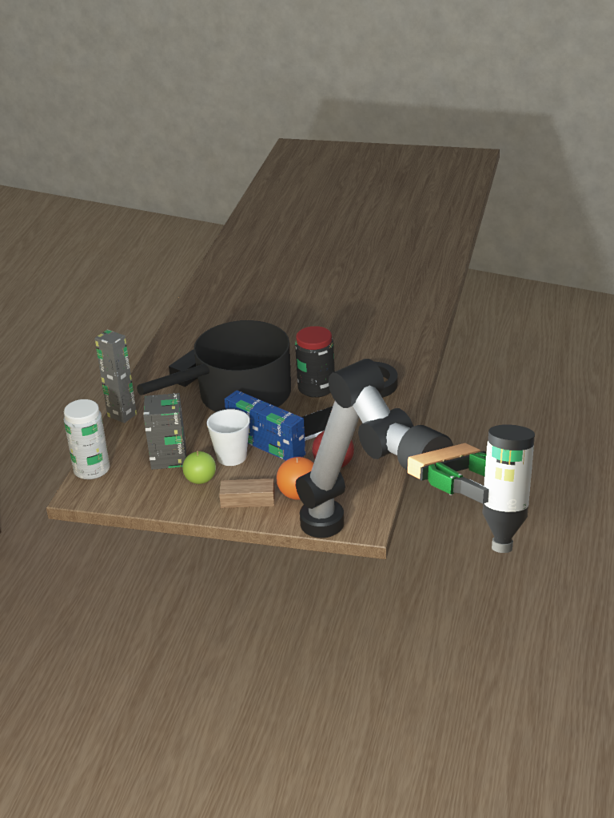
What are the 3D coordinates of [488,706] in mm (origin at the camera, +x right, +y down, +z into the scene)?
(442, 724, 3177)

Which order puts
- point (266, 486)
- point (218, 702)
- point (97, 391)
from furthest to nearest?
1. point (97, 391)
2. point (218, 702)
3. point (266, 486)

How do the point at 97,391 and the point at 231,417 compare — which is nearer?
the point at 231,417

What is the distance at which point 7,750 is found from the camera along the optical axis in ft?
10.290

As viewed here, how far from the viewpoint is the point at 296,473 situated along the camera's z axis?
95.36 inches

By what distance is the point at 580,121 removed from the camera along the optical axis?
4.472 m

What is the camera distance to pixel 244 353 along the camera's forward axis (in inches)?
111.84

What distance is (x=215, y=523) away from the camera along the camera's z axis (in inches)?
95.33

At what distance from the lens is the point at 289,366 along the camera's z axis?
2.723 meters

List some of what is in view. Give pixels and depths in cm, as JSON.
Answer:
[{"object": "box", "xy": [116, 375], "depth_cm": 263.8}]

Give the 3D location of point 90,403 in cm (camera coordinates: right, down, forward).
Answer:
(-41.5, -1.0, 250.3)

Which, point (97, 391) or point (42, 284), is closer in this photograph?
point (97, 391)

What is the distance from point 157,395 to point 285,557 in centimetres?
122.3

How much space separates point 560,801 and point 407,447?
1323 mm

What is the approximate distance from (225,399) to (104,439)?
25.3 centimetres

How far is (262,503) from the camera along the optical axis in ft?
8.041

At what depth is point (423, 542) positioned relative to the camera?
369.1cm

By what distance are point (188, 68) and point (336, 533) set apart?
314.1 centimetres
